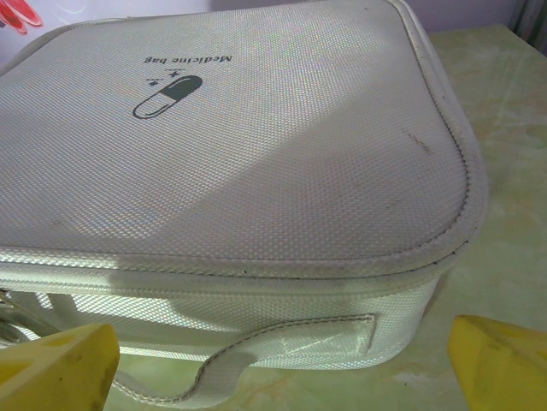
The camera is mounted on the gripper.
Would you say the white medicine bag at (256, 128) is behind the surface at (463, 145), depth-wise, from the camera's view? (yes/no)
Yes
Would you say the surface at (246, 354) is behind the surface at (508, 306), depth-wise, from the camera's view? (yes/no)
No
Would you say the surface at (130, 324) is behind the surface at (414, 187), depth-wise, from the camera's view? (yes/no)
Yes
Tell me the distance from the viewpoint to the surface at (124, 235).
0.098 metres
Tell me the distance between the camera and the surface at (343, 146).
0.113 metres
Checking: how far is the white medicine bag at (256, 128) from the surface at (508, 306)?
0.152 metres
